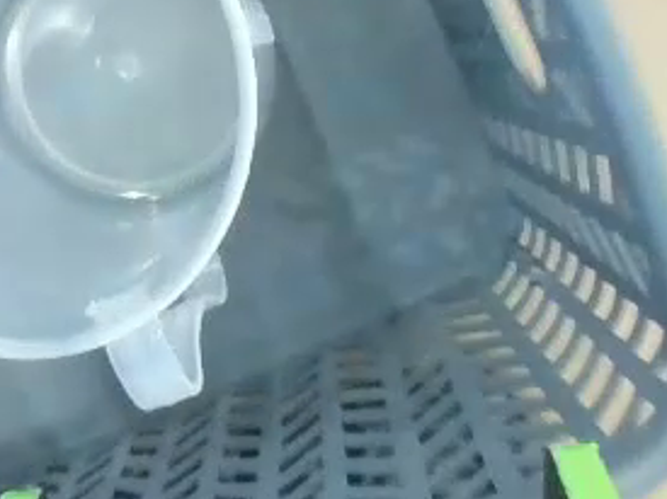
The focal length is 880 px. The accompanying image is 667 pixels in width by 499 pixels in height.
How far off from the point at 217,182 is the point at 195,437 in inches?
2.99

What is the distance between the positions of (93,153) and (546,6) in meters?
0.159

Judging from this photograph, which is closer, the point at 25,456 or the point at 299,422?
the point at 299,422

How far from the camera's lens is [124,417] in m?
0.281

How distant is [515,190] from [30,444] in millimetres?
180

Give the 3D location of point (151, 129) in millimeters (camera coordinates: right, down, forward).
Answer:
(-54, -36, 260)

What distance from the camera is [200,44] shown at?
10.00 inches

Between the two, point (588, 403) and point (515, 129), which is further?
point (515, 129)

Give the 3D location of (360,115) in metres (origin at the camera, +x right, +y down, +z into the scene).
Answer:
(0.008, -0.040, 0.260)

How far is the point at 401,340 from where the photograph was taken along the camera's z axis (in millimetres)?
253

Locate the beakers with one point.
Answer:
(20, 124)

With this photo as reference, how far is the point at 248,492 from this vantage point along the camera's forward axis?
20.9 centimetres

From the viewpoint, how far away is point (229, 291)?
27.2cm

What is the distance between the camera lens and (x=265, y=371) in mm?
277

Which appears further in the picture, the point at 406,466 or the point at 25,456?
the point at 25,456

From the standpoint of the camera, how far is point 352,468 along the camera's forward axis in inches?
7.88

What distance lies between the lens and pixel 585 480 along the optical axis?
12.2 cm

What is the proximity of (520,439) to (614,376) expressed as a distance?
24 millimetres
